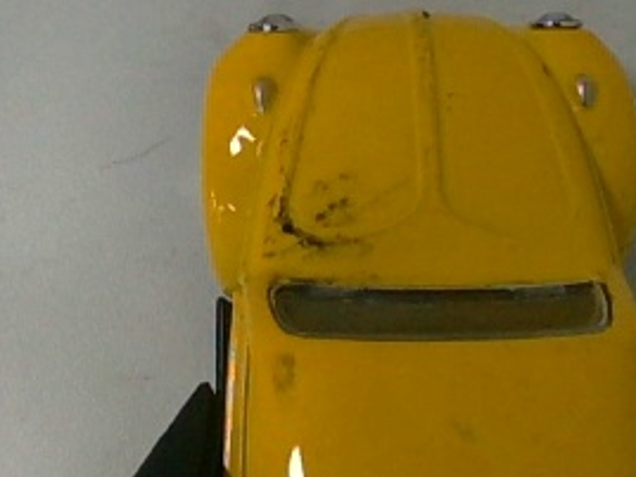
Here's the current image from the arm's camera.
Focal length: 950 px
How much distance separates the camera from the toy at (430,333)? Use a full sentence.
In camera coordinates, the toy at (430,333) has a depth of 3.3 inches.
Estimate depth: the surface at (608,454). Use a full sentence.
Seen from the camera, the surface at (608,454) lies at a depth of 3.1 inches.
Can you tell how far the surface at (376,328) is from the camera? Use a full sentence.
Along the camera's viewing axis, the surface at (376,328) is 3.3 inches out.
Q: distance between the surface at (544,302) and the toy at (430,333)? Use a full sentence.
The estimated distance from the toy at (430,333) to the surface at (544,302) is 0.4 inches.
